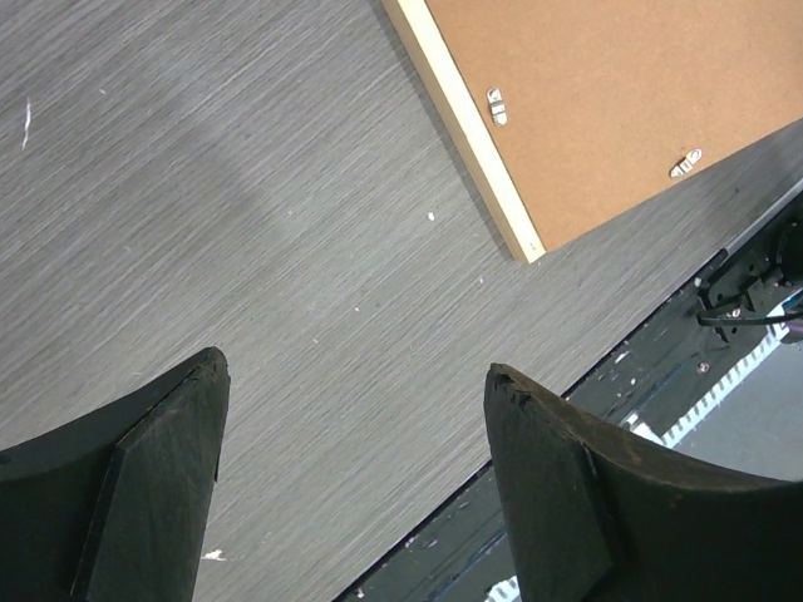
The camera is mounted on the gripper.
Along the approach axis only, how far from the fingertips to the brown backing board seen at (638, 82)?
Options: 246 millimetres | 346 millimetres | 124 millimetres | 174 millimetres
246 millimetres
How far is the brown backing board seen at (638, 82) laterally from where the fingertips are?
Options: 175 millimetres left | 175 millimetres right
175 millimetres right
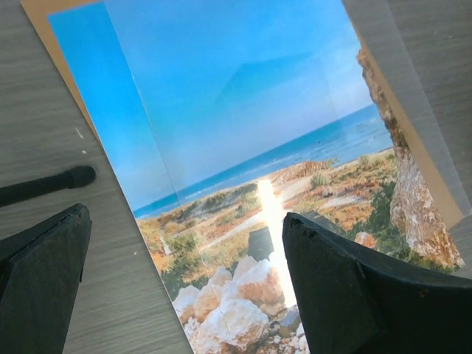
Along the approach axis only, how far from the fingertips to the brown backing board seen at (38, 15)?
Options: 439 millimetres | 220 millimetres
220 millimetres
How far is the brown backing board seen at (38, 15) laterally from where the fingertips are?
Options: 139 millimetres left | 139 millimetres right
139 millimetres left
